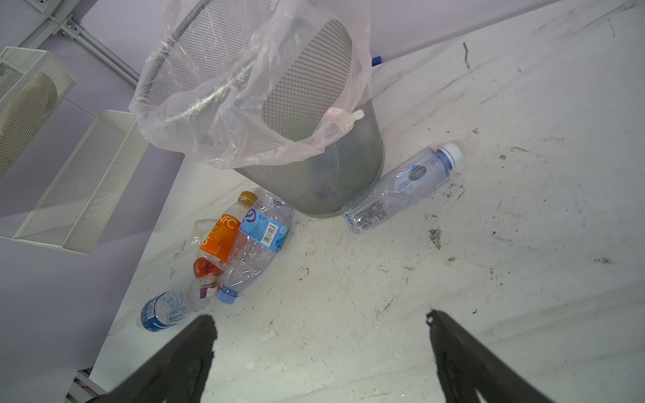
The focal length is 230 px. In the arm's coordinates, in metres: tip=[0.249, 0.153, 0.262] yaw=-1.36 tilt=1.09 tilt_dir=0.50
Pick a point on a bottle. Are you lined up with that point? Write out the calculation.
Bottle: pixel (422, 174)
Going straight down, the gripper lands at: (414, 334)
Offset right in the image ≈ 0.057 m
Offset up in the image ≈ 0.180 m
Image right, in the arm's axes = (cos(yaw), sin(yaw)) = (cos(-1.36), sin(-1.36)) = (0.209, -0.978)
Image up, in the arm's axes = (-sin(yaw), cos(yaw)) = (0.978, 0.209)
Move = offset right × image right + offset up × image up = 0.057 × (0.209, -0.978) + 0.180 × (0.978, 0.209) = (0.188, -0.018) m
Goal = tip + move = (0.249, 0.153) + (0.188, -0.018) = (0.437, 0.135) m
Length of the move = √(0.188² + (-0.018)²) = 0.189 m
Lined up (within 0.02 m)? 0.189 ≥ 0.02, so no
